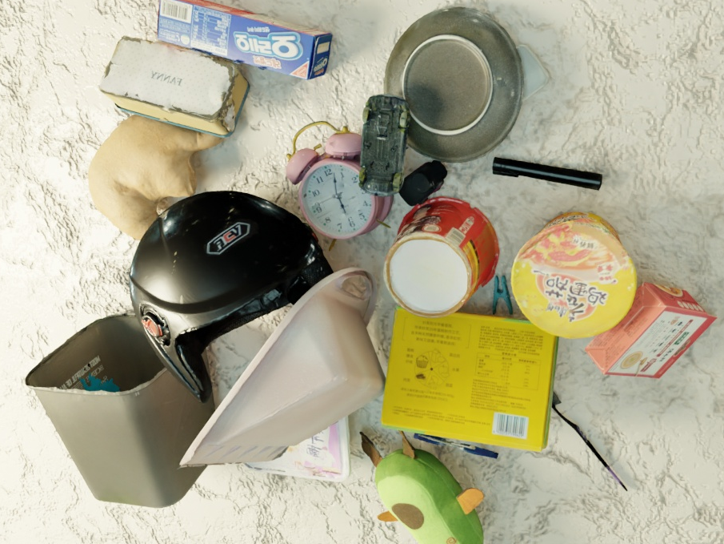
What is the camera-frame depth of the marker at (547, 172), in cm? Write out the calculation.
Opposite edges: (492, 165), (602, 182)
True size parallel to the image plane ≈ 13.3 cm
Apparent size = √((602 − 492)² + (182 − 165)²) = 111 px
Focal length ≈ 730 px
Depth = focal length × true size / apparent size = 730 × 13.3 / 111 = 87.5 cm
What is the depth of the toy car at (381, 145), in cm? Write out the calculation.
Opposite edges: (386, 94), (378, 196)
True size parallel to the image plane ≈ 12.0 cm
Apparent size = √((386 − 378)² + (196 − 94)²) = 102 px
Depth = focal length × true size / apparent size = 730 × 12.0 / 102 = 85.9 cm
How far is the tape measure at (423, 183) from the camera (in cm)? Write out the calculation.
Opposite edges: (402, 199), (444, 165)
True size parallel to the image plane ≈ 6.6 cm
Apparent size = √((444 − 402)² + (199 − 165)²) = 54 px
Depth = focal length × true size / apparent size = 730 × 6.6 / 54 = 89.2 cm
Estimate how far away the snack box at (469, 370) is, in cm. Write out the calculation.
Opposite edges: (387, 366), (552, 389)
True size parallel to the image plane ≈ 21.2 cm
Apparent size = √((552 − 387)² + (389 − 366)²) = 167 px
Depth = focal length × true size / apparent size = 730 × 21.2 / 167 = 92.7 cm
